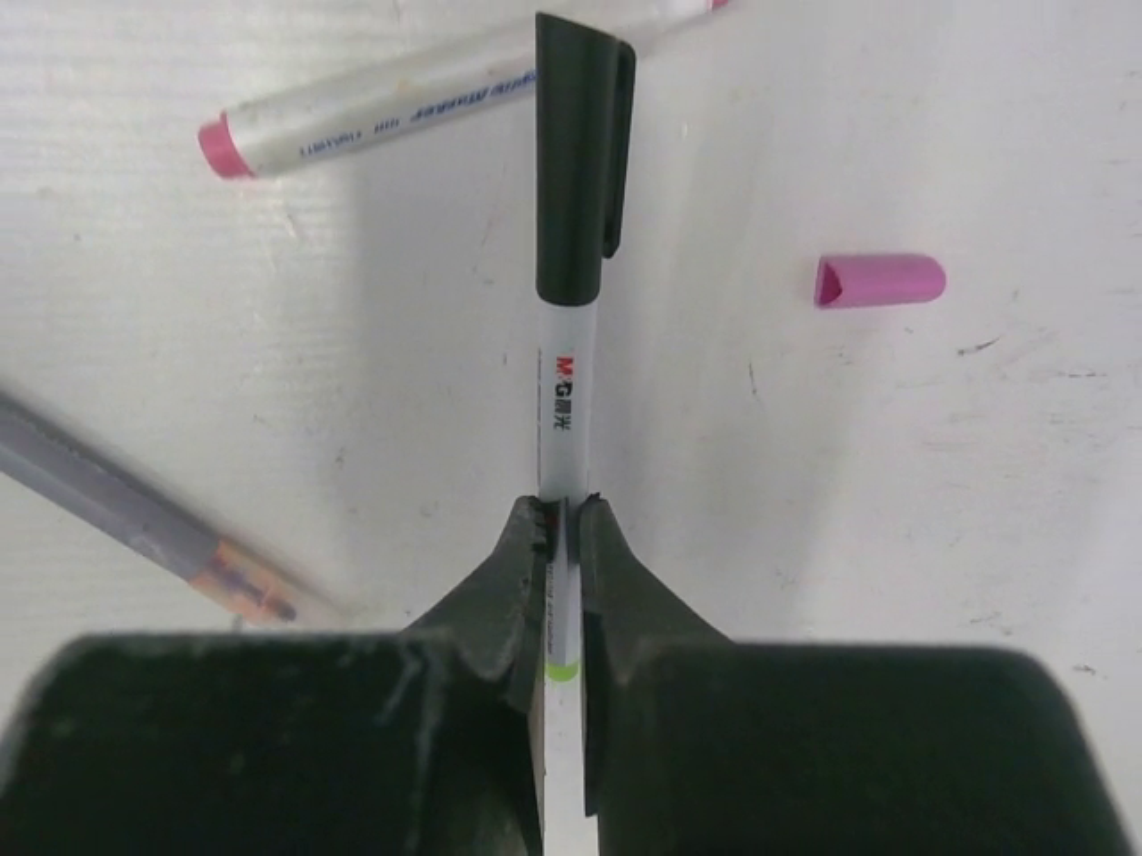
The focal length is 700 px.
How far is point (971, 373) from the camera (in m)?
0.197
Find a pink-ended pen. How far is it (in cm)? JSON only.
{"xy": [334, 116], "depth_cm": 13.3}
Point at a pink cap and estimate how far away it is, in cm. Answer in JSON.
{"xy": [850, 280], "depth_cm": 16.9}
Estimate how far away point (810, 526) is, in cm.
20.5
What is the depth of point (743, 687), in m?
0.033
